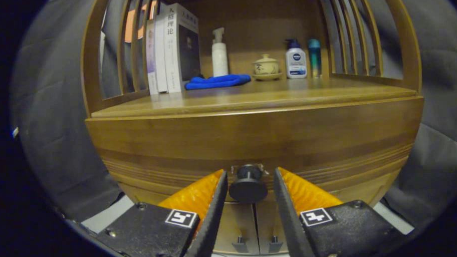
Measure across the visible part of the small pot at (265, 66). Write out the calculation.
Physical size ≈ 6.8 cm
Opposite edges: (253, 65), (278, 63)
Size in pixels = sqrt((278 - 253)^2 + (65 - 63)^2) = 25 px
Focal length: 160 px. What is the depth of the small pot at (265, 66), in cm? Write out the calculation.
Distance = focal length * physical size / size in pixels = 160 * 6.8 / 25 = 43.5 cm
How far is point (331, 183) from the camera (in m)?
0.167
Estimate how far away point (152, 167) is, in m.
0.169
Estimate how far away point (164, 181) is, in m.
0.173
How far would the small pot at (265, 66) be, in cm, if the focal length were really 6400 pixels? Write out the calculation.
Distance = focal length * physical size / size in pixels = 6400 * 6.8 / 25 = 1740.8 cm
